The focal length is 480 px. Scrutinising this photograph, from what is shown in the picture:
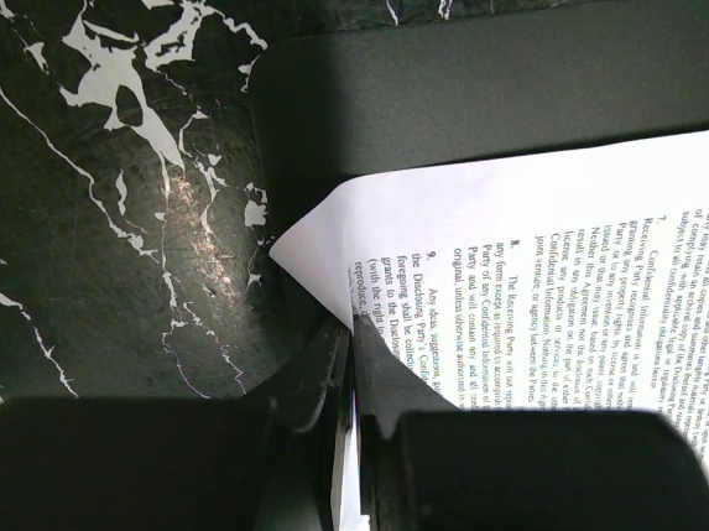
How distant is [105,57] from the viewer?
0.12m

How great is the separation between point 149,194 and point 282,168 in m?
0.04

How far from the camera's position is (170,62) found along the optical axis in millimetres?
118

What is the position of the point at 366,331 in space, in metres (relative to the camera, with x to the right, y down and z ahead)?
(0.003, 0.017, 0.124)

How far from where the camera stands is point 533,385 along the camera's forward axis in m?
0.17

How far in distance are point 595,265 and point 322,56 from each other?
106mm

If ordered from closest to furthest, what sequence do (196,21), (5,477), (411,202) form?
1. (5,477)
2. (196,21)
3. (411,202)

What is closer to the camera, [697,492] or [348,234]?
[697,492]

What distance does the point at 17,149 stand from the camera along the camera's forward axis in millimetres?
123

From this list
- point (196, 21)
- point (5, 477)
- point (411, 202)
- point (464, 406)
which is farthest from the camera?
point (464, 406)

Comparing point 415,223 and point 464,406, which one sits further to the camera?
point 464,406

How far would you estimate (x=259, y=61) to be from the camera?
0.12 m

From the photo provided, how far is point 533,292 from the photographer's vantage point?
15.6cm

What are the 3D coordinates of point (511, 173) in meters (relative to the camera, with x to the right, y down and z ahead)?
(0.045, -0.026, 0.139)

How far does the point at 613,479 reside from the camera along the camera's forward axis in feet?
0.10

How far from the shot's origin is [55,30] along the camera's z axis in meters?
0.11

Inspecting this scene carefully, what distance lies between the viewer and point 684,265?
158mm

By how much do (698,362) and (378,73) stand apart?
0.16m

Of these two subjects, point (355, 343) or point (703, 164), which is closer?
point (355, 343)

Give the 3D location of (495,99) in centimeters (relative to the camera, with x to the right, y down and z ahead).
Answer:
(3.8, -4.5, 13.0)

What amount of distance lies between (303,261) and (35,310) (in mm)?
80
